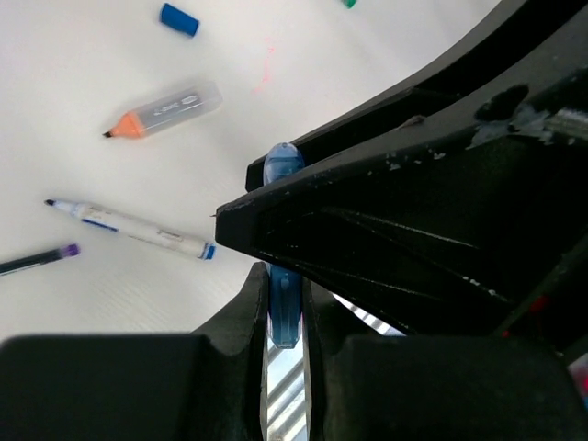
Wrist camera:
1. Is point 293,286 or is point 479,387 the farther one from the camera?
Point 293,286
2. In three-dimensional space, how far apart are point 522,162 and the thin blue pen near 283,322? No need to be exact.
89 millimetres
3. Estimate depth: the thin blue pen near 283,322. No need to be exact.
127 millimetres
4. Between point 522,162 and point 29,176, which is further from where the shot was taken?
Point 29,176
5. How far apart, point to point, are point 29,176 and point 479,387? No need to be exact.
347 millimetres
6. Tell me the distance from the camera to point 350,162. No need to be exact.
84 millimetres
